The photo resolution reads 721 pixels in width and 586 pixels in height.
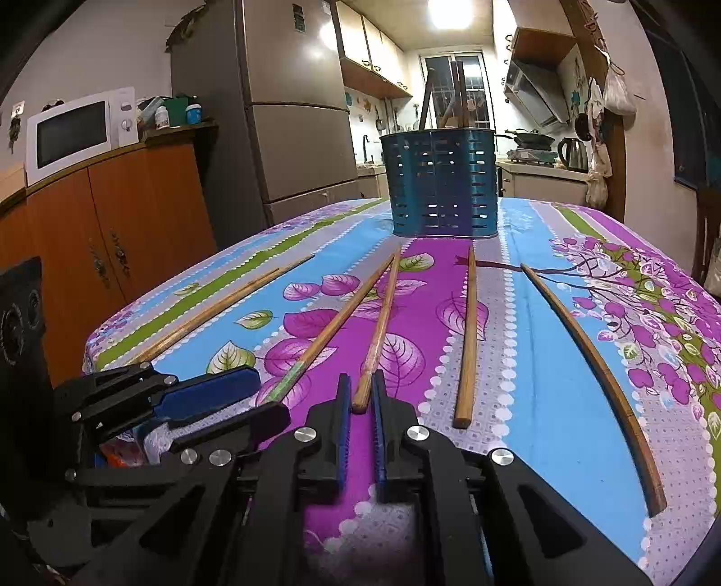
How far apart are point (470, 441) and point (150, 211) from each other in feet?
3.18

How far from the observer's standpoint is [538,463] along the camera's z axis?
0.08m

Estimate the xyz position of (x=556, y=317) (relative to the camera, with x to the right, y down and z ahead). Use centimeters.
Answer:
(13.3, 0.7, 15.3)

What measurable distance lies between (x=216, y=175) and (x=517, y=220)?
3.324 feet

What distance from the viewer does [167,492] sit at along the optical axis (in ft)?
0.15

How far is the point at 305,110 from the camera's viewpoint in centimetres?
82.9

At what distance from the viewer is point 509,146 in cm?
242.6

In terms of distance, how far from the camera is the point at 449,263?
0.26 metres

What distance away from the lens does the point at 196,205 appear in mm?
809

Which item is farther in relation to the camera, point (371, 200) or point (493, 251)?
point (371, 200)

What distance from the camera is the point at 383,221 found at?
43.9 cm

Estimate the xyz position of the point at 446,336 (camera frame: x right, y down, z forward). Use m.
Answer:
(0.052, 0.018, 0.159)

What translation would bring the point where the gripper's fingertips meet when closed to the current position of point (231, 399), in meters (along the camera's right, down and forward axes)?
(-0.069, 0.013, 0.002)

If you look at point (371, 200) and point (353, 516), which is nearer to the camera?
point (353, 516)

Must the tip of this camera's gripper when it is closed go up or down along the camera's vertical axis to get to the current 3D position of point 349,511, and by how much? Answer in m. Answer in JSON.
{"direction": "down", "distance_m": 0.035}

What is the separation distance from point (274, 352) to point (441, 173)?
276 millimetres

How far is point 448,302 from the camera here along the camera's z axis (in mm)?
193

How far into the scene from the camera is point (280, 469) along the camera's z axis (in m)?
0.06

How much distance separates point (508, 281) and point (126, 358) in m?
0.35

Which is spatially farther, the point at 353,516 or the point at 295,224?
the point at 295,224

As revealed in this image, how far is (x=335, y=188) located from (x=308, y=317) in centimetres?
99.5

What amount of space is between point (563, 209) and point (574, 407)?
566mm

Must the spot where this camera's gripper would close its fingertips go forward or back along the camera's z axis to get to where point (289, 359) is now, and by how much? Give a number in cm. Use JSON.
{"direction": "forward", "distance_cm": 3.4}

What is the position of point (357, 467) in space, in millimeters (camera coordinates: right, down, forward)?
(-1, 62, 95)

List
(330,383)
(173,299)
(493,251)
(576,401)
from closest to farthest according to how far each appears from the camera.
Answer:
(576,401), (330,383), (493,251), (173,299)

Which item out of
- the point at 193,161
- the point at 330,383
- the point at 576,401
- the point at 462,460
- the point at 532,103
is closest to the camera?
the point at 462,460

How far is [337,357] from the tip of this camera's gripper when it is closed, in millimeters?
33
